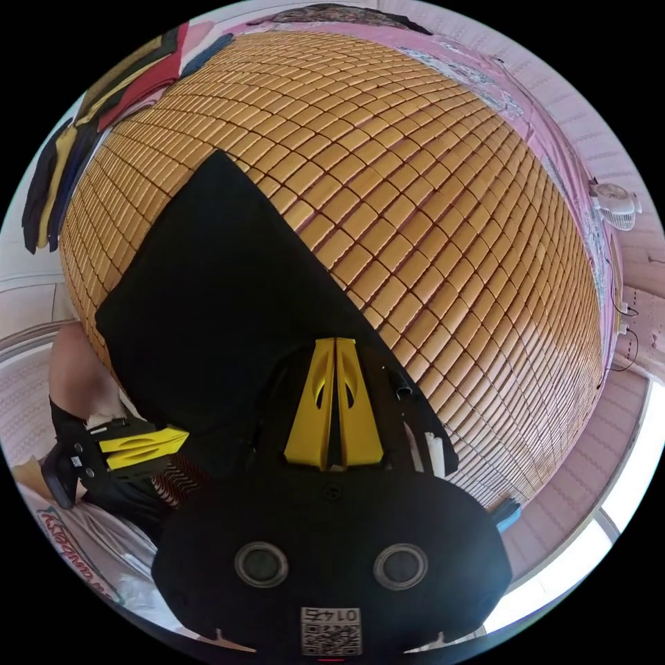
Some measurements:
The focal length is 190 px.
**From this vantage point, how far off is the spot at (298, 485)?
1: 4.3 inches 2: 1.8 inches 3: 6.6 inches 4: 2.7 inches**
2

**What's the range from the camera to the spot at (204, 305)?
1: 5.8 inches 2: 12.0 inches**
1

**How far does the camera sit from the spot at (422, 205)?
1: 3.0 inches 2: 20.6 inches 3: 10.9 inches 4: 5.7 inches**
4

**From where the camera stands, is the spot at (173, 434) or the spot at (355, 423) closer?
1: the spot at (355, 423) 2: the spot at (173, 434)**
1

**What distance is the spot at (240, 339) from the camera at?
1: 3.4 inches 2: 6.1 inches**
2

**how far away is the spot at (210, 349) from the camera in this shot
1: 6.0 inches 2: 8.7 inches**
1

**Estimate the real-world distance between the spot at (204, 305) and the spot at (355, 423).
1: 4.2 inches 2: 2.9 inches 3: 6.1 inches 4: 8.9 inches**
3

